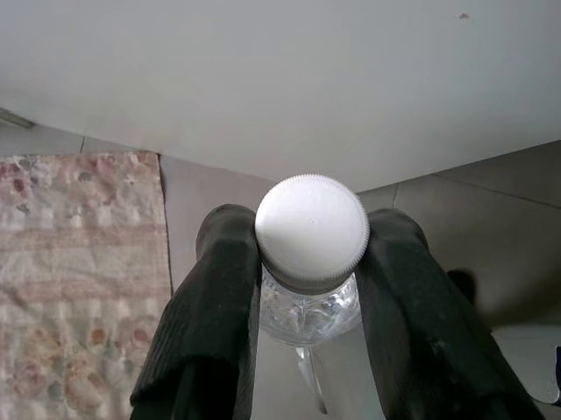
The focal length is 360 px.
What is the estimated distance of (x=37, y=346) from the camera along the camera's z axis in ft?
2.059

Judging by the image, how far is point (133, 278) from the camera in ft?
2.095

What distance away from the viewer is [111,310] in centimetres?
63.5

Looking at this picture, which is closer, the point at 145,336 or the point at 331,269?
the point at 331,269

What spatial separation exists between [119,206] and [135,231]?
53mm

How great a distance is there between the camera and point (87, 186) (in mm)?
639

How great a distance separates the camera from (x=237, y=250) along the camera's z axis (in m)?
0.075

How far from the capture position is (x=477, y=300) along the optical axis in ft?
2.137

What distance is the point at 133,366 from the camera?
0.632 metres

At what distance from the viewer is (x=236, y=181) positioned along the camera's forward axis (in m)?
0.649

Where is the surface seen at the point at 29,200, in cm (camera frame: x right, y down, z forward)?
(-45.5, -1.7, 63.5)

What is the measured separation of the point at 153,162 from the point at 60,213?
0.192 meters

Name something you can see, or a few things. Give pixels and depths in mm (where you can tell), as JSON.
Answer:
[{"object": "patterned rug", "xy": [79, 263], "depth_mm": 636}, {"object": "clear bottle", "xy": [307, 311]}, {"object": "white cap", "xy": [310, 210], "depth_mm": 81}]

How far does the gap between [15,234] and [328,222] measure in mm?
739

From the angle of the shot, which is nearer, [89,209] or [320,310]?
[320,310]

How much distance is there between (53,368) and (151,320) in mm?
191

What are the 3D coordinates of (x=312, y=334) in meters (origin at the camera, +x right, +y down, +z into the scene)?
(0.011, 0.045, 0.127)

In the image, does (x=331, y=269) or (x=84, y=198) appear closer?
(x=331, y=269)
